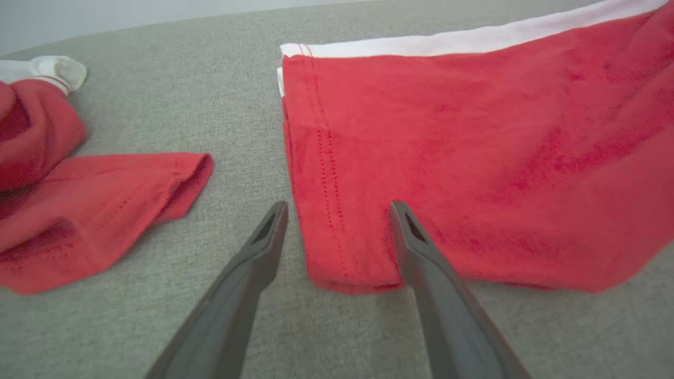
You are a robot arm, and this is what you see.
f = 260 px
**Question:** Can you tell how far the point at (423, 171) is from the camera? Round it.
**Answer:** 13 cm

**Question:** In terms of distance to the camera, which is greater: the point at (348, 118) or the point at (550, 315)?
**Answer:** The point at (348, 118)

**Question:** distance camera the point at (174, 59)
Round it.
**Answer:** 19 cm

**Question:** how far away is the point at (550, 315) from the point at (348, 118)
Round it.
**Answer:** 12 cm

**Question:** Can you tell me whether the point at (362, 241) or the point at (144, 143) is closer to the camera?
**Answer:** The point at (362, 241)

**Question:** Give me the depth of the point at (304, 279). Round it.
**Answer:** 10 cm

